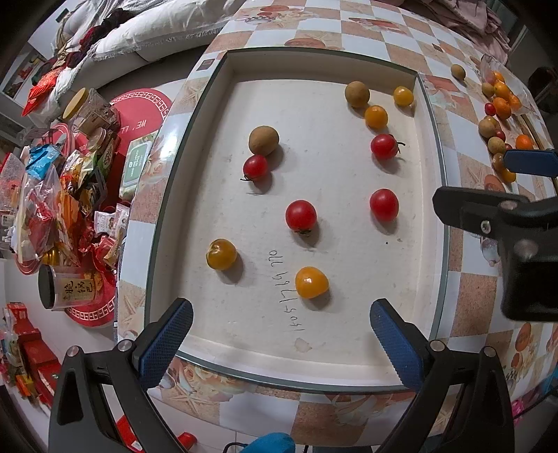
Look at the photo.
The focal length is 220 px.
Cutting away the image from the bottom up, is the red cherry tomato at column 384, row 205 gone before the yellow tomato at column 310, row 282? No.
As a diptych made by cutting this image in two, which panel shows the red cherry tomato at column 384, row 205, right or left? Right.
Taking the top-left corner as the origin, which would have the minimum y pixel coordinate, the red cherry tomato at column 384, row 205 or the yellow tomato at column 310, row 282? The red cherry tomato.
